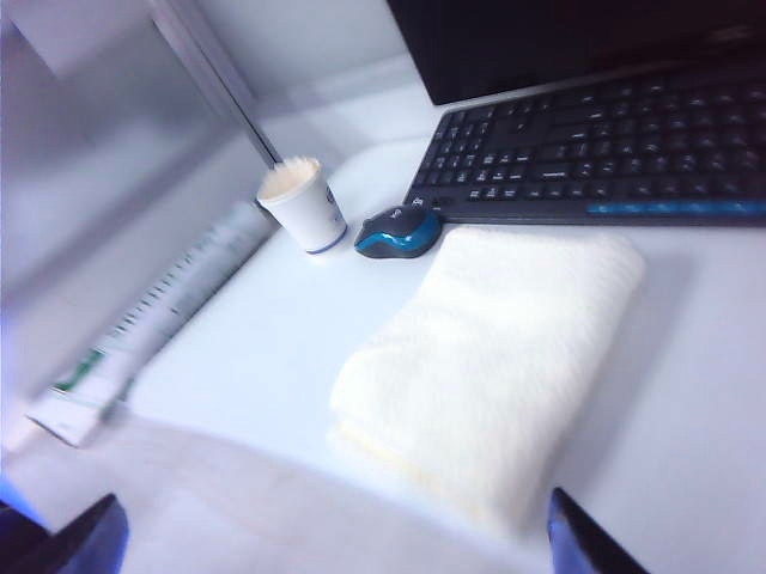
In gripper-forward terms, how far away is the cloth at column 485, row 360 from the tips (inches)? Roughly 8.1in.
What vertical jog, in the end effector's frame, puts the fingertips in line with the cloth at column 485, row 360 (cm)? Shift 13.7cm down.
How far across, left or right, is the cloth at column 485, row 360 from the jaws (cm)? Probably 6.4cm right.
